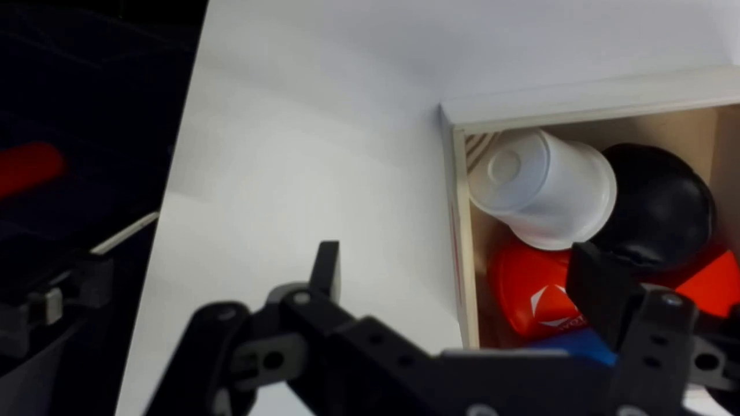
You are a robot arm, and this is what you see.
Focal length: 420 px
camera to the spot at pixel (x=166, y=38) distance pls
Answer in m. 0.830
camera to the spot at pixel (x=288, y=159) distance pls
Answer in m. 0.213
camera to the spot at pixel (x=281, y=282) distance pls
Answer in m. 0.240
